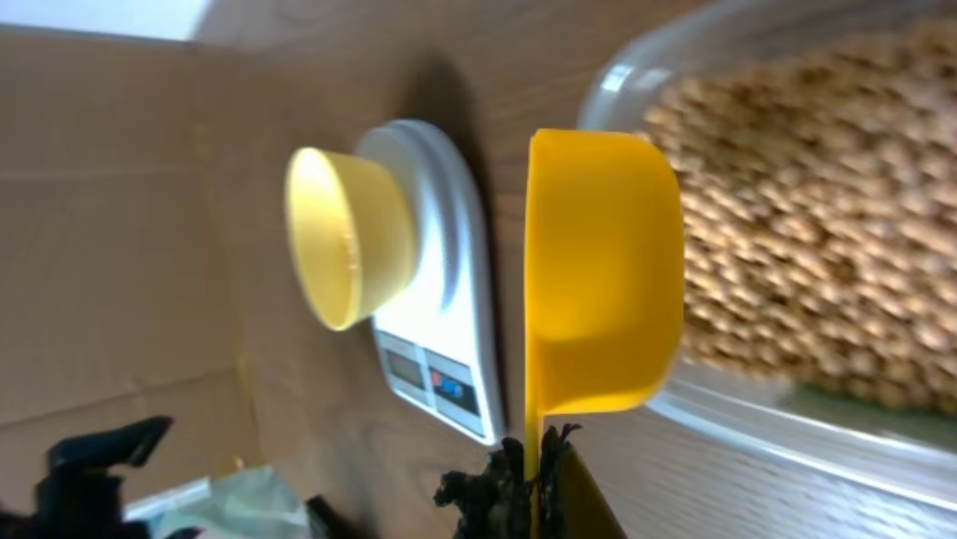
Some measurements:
Query: What is the distance between the camera and the scoop at pixel x=602, y=239?
[a] 398 millimetres [b] 101 millimetres [c] 790 millimetres [d] 201 millimetres
Result: [b]
Query: Distance of the scale from the lens?
[a] 87 millimetres [b] 181 millimetres [c] 376 millimetres [d] 42 millimetres
Result: [c]
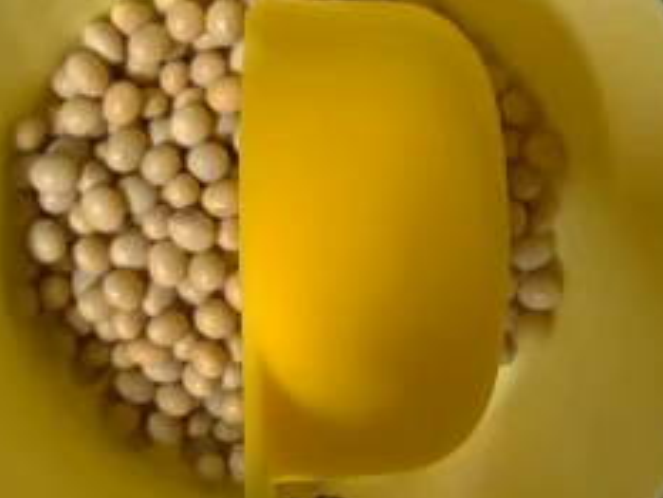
Query: What is the distance between the camera and the scoop?
[a] 62 millimetres [b] 100 millimetres
Result: [b]
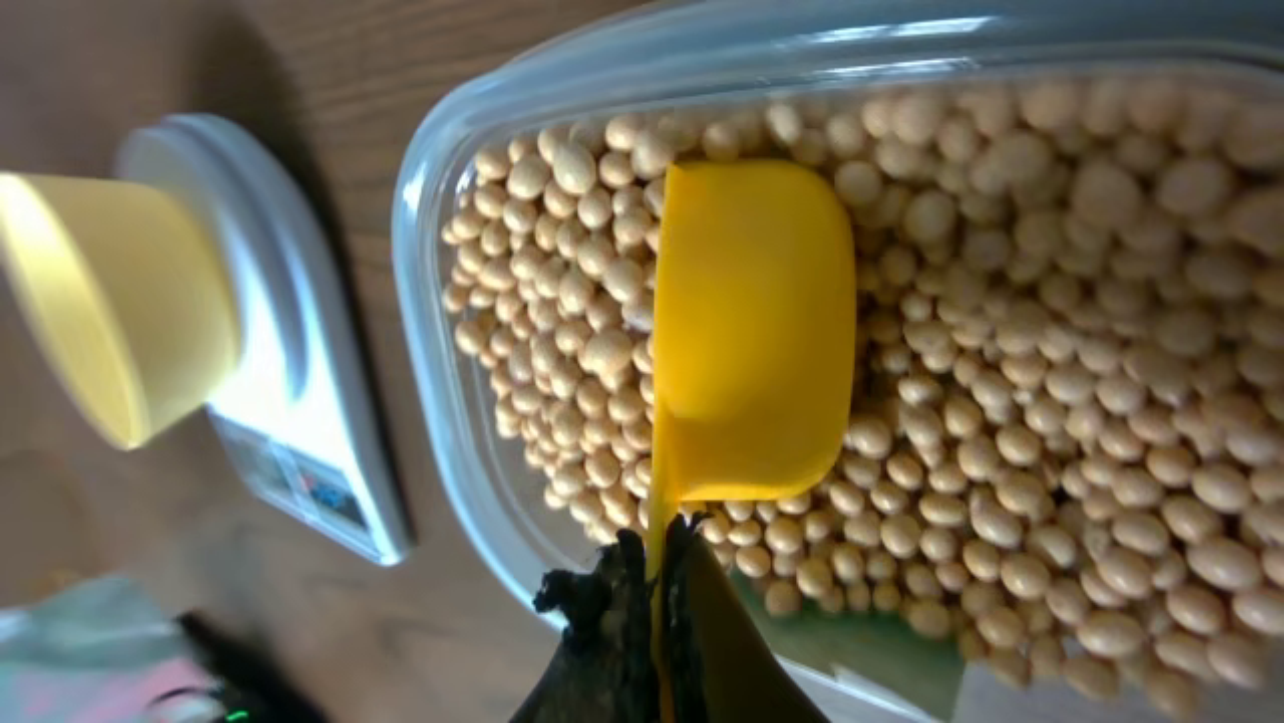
Query: What is the distance between the camera and the scale?
[a] 307 millimetres [b] 214 millimetres
Result: [a]
